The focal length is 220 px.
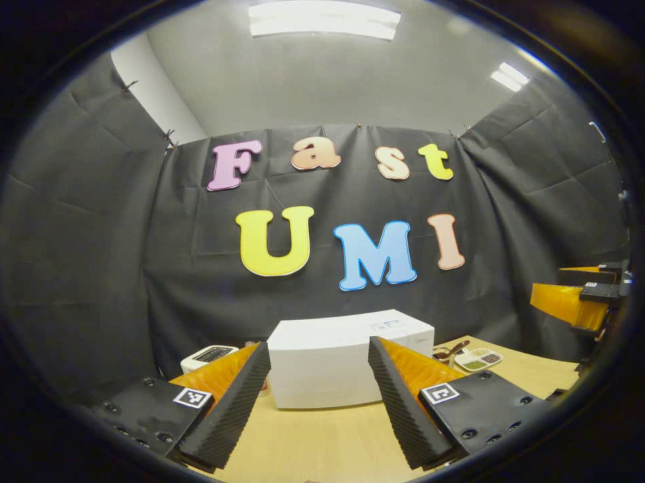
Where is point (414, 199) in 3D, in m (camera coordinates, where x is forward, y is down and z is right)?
(1.035, -0.250, 0.482)

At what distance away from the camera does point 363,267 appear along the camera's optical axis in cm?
91.0

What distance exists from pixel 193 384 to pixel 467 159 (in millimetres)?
1686

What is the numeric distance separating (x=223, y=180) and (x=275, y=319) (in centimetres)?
83.1

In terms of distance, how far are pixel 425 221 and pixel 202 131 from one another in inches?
117.11

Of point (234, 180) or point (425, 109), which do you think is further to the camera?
point (425, 109)

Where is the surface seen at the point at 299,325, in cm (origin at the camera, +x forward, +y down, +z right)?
(65.6, 31.3, -7.5)

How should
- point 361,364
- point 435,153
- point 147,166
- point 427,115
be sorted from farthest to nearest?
point 427,115
point 435,153
point 147,166
point 361,364

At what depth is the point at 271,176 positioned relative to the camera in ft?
3.395

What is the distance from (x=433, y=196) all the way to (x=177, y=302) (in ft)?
4.706

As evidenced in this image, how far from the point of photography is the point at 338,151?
3.638 ft

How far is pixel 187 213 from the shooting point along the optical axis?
912mm

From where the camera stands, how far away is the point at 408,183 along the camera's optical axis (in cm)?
106.8

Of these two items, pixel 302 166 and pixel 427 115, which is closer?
pixel 302 166

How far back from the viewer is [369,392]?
0.429 m

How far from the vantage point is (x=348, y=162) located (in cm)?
108.6

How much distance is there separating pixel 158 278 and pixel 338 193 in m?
0.994

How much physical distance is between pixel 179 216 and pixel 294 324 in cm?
80.7

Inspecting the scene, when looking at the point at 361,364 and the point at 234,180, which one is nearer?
the point at 361,364

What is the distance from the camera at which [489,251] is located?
0.940m

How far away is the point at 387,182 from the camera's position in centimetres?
106.0

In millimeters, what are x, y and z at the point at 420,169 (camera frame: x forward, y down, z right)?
(1105, -481, 576)

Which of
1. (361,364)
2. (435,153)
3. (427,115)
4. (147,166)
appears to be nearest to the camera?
(361,364)
